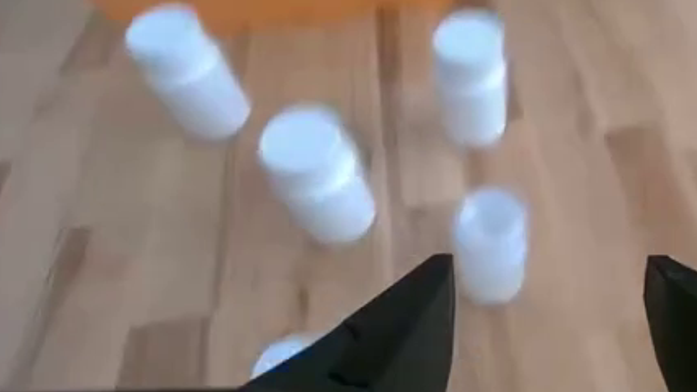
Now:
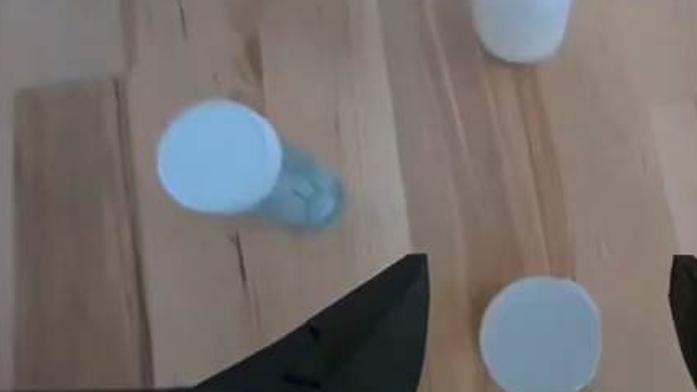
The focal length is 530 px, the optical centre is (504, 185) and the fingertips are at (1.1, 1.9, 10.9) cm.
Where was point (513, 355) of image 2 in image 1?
out of view
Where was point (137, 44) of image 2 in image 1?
[222, 294]
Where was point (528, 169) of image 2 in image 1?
[495, 382]
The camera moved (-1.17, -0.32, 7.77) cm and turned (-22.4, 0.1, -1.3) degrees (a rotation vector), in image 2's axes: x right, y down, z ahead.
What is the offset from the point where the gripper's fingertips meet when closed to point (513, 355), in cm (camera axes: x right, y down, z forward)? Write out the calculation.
In image 1: out of view, so can't triangulate
Depth by eye ≈ 11.1 cm
Right of the camera = (x − centre x) × depth / focal length = (513 − 504) × 11.1 / 530 = 0.2 cm
Down from the camera = (y − centre y) × depth / focal length = (355 − 185) × 11.1 / 530 = 3.6 cm
Offset = (right, down, depth) − fingertips = (0.2, 3.6, 11.1) − (1.1, 1.9, 10.9) = (-0.9, 1.7, 0.2) cm
Would the fingertips close on that exact spot? maybe
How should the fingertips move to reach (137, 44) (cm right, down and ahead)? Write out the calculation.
In image 1: (222, 294)
Lens distortion: small
With the camera's turn undone = (222, 294) rotated by (22.4, -0.1, 1.3) degrees = (221, 78)
Disparity in x = 221 − 137 = 84 px
Pixels from centre = 221 − 504 = -283 px
Depth = (focal length × move right − pixels from centre × move ahead) / disparity = (530 × (-1.17) − (-283) × 7.77) / 84 = (-620.1 − (-2198.91)) / 84 = 1578.81 / 84 = 18.8 cm
Right of the camera ≈ -13.2 cm
Down from the camera ≈ -5.1 cm
Offset = (right, down, depth) − fingertips = (-13.2, -5.1, 18.8) − (1.1, 1.9, 10.9) = (-14.3, -7.0, 7.9) cm
Would the fingertips close on that exact spot? no
